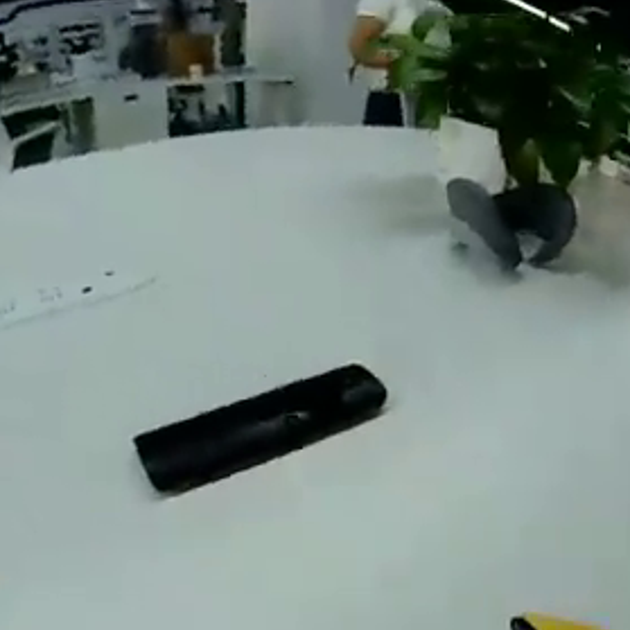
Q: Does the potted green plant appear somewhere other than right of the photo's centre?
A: No.
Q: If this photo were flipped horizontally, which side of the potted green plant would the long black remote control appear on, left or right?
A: Right.
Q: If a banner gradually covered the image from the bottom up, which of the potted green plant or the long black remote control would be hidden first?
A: The long black remote control.
